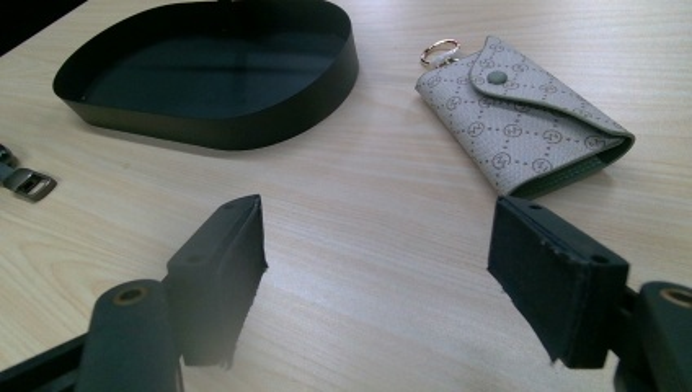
Prompt: In a top-bottom mirrored copy of this photo, which side shows the grey patterned key pouch, right or left?
Response: right

Prompt: Where would you grab the grey patterned key pouch, its left or right side, to pull it out toward the nearest side edge of the image?
Response: right

